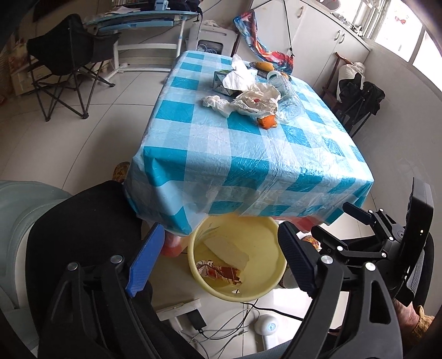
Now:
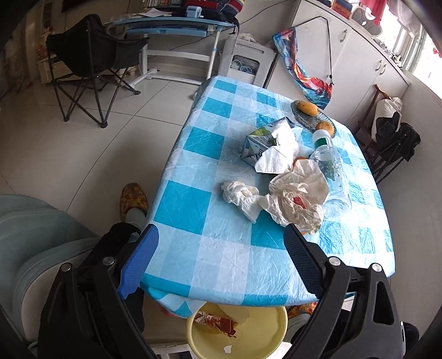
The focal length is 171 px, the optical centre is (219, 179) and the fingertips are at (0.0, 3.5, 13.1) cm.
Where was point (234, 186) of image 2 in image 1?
[209, 96]
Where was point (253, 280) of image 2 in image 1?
[236, 147]
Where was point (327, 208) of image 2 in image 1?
[284, 113]
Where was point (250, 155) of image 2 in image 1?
[219, 85]
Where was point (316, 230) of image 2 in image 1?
[274, 112]
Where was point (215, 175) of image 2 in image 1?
[195, 97]
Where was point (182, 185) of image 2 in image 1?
[173, 101]
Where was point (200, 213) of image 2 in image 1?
[188, 113]
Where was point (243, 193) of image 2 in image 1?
[216, 99]
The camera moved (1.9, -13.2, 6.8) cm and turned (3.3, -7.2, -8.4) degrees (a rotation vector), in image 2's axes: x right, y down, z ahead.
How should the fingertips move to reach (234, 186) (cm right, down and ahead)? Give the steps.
Same point in image 1: (209, 96)
Lens distortion: too large to triangulate
Depth ≈ 20.0 cm
Right of the camera = (x - centre x) * depth / focal length = (234 - 219) * 20.0 / 171 = 1.8 cm
Down from the camera = (y - centre y) * depth / focal length = (186 - 179) * 20.0 / 171 = 0.8 cm
Offset = (right, down, depth) - fingertips = (1.8, 0.8, 20.0) - (0.0, 3.5, 13.1) = (1.8, -2.7, 6.9) cm
Would closing now pinch that exact spot? no
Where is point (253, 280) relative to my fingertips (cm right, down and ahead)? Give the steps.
Same point in image 1: (236, 147)
Lens distortion: too large to triangulate
Depth ≈ 15.6 cm
Right of the camera ≈ 3.6 cm
Down from the camera ≈ 10.8 cm
Offset = (right, down, depth) - fingertips = (3.6, 10.8, 15.6) - (0.0, 3.5, 13.1) = (3.6, 7.3, 2.5) cm
Would closing now pinch that exact spot? no
